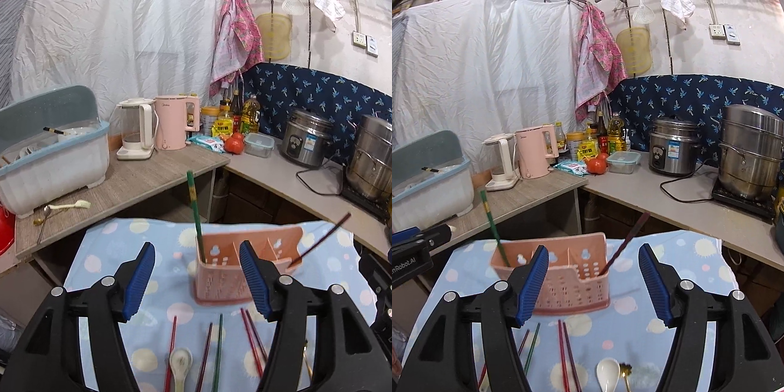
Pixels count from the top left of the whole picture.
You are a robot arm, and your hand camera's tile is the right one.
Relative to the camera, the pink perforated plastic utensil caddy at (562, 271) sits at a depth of 24.6 cm.
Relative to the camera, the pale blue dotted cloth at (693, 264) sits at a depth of 36.1 cm.
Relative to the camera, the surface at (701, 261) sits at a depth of 36.2 cm.
